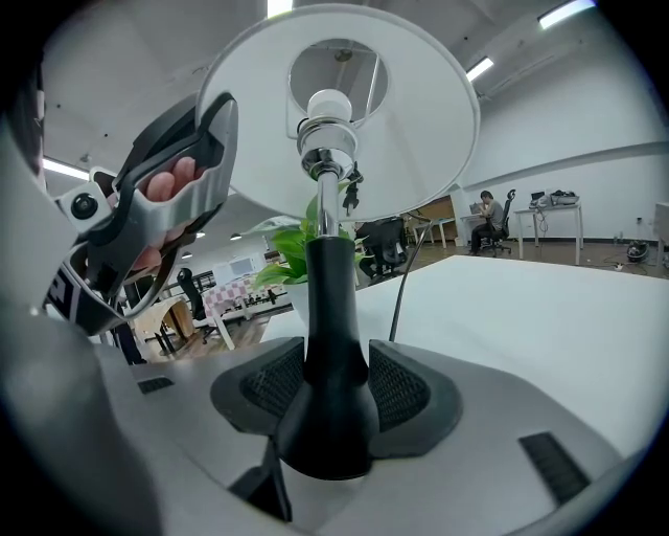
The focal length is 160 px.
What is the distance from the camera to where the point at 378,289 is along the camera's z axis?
40.2 centimetres

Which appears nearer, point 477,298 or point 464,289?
point 477,298

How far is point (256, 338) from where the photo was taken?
1.767 metres

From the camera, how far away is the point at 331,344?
0.307 ft

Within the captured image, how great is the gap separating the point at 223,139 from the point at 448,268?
0.524 meters

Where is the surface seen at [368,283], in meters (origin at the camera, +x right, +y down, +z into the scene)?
(0.594, 0.373, 2.868)

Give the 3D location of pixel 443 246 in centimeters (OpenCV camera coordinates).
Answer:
(293.3, -44.7, 383.3)

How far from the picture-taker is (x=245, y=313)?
2421 millimetres

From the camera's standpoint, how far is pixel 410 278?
412 mm

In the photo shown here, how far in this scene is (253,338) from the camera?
1789 mm

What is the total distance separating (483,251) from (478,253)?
0.147 m

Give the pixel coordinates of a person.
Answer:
[485, 215]

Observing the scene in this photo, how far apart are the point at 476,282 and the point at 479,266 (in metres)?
0.109

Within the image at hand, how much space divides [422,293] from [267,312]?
9.211 ft

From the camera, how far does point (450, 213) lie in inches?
148.68

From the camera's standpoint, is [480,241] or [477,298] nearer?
[477,298]

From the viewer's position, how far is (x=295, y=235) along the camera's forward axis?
0.823 ft

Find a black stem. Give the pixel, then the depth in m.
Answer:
[332, 313], 0.097 m

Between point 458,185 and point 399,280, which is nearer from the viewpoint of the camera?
point 399,280

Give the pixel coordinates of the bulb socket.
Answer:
(326, 137)
